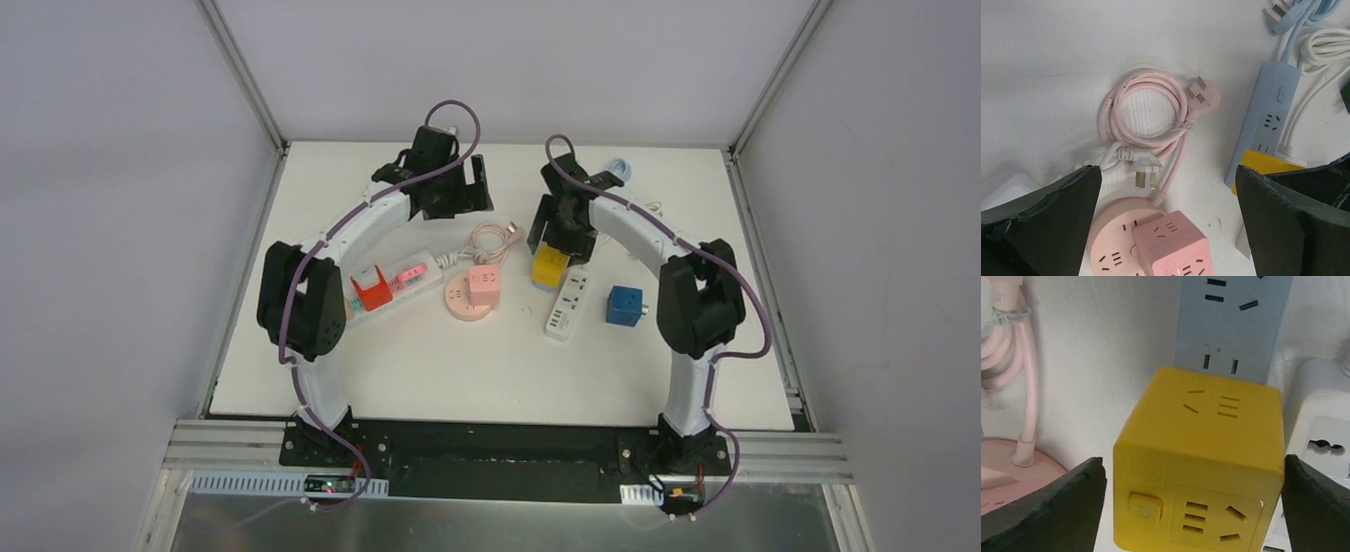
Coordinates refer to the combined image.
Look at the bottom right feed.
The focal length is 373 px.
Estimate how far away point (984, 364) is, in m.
0.211
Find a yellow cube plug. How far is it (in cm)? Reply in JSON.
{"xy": [1200, 460], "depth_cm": 12.3}
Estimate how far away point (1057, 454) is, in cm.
25.4
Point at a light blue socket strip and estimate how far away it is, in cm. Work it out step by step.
Pixel: (1243, 278)
Opposite edges: (1182, 276), (1287, 296)
Apparent span = sqrt((1287 - 1182)^2 + (296 - 276)^2) = 107 px
True span ≈ 4.3 cm
Depth = focal length * true span / apparent span = 373 * 4.3 / 107 = 15.0 cm
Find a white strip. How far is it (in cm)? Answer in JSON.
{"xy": [1346, 425], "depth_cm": 16.9}
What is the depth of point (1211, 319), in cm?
15.6
